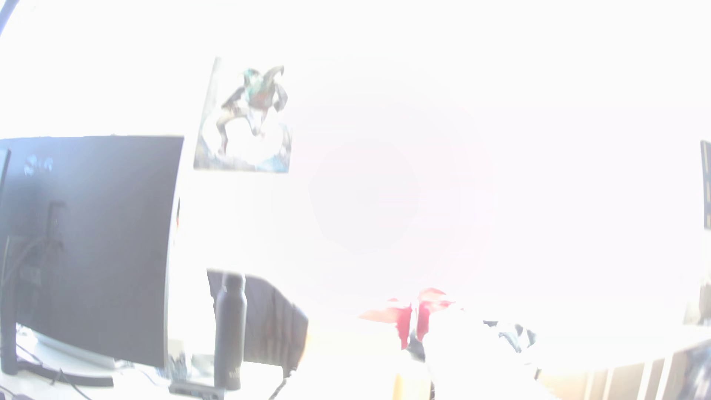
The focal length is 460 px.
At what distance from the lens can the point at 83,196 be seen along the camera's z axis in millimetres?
330

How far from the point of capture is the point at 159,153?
34.3 cm
